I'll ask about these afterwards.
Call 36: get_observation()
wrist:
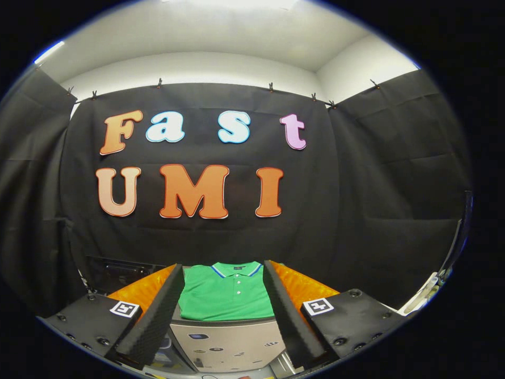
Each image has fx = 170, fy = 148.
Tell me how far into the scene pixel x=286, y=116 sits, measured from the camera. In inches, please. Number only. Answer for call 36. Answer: 44.6
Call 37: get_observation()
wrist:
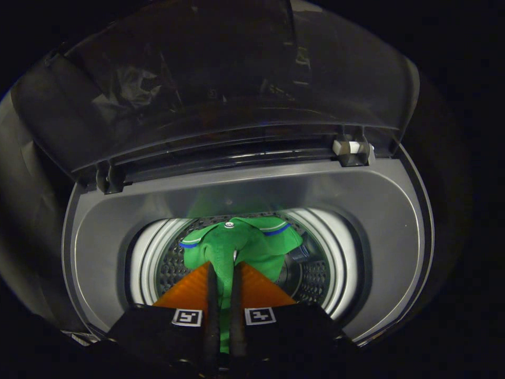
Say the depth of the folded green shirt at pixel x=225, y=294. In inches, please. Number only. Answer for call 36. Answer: 14.8
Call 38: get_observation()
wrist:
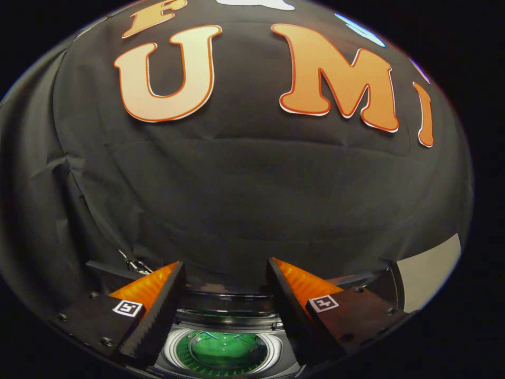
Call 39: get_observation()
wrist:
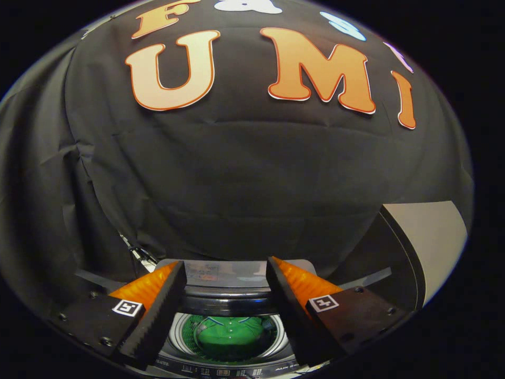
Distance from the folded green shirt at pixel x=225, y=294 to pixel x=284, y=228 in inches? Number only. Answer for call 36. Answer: 28.0
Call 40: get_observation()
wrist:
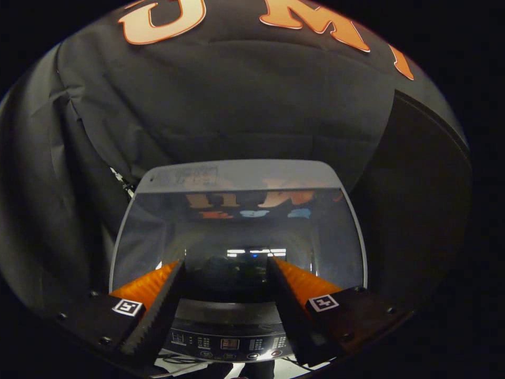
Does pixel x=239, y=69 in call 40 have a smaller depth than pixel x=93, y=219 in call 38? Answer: Yes
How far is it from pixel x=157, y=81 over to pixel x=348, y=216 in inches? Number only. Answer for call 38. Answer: 27.7
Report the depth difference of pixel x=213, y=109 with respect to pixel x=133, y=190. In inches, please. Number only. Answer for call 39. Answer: -4.9
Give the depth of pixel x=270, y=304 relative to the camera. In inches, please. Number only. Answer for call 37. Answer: 3.0
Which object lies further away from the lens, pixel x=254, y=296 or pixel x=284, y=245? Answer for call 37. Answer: pixel x=284, y=245
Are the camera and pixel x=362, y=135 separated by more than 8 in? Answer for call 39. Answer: Yes
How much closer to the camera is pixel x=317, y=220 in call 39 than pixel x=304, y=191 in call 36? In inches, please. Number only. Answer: 19.1
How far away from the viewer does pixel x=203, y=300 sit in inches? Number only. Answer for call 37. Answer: 3.1
